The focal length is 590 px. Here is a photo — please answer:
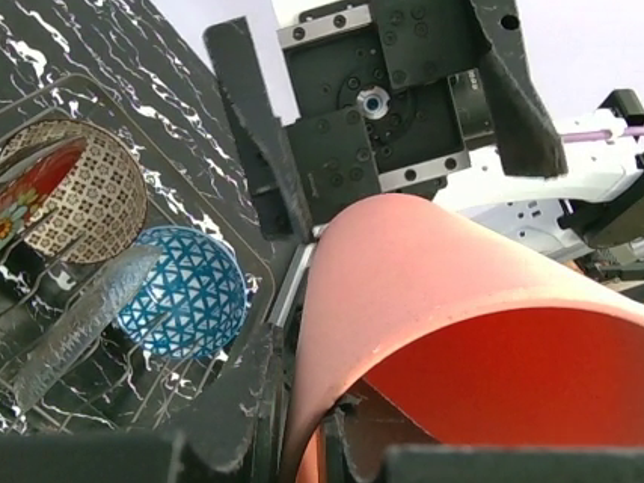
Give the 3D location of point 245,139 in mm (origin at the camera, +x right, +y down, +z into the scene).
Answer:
(-35, -47, 271)

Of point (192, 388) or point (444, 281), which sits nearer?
point (444, 281)

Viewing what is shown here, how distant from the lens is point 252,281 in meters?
0.706

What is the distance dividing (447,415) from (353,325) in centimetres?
8.0

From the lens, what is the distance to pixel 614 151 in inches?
18.18

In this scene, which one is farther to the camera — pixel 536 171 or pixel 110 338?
pixel 110 338

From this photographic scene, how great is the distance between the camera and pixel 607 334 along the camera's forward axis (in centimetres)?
13.0

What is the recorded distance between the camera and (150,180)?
643 mm

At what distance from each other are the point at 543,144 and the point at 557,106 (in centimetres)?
68.8

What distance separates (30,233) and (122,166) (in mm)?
90

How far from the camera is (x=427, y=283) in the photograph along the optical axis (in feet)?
0.341

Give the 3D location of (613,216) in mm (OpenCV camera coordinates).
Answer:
(249, -21, 506)

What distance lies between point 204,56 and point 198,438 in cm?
82.5

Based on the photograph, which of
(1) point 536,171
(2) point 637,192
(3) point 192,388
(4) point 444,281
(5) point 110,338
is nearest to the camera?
(4) point 444,281

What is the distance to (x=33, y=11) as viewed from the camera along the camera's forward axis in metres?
0.616

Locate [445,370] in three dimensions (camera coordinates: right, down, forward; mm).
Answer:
(37, 39, 176)

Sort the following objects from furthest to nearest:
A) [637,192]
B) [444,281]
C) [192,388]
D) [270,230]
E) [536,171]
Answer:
[192,388]
[637,192]
[270,230]
[536,171]
[444,281]

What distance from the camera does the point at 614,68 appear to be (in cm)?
79.1

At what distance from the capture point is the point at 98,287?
0.372 m

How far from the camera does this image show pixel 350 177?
11.03 inches

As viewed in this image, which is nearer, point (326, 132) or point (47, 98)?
point (326, 132)

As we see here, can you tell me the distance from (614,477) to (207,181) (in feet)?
2.338

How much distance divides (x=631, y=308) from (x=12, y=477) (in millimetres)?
89
